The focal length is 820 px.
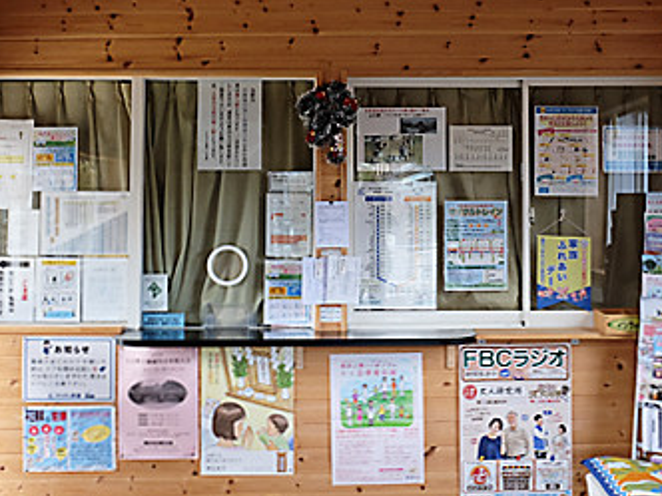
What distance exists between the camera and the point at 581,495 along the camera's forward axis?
4.01 meters

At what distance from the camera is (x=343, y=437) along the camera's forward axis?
13.3 ft

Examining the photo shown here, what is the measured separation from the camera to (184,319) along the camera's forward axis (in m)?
4.15

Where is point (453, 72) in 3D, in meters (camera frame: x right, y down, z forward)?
(0.60, -0.86, 3.95)

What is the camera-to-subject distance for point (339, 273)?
13.3ft

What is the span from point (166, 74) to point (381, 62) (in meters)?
1.06

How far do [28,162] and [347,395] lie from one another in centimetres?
194

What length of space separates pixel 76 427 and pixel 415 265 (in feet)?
5.93

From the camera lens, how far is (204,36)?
4.04m

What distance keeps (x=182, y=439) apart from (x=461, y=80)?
2.21m

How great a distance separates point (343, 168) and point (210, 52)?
0.87m

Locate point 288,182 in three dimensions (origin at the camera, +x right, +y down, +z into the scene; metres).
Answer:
(-0.21, -0.33, 4.07)

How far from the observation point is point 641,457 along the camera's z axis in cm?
390

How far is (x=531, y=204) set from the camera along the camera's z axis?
3994 millimetres

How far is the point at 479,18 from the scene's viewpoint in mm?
3939

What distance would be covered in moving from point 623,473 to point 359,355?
1.31 meters

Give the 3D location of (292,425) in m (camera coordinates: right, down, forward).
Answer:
(-0.18, 0.84, 4.07)

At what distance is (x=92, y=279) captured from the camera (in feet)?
13.7
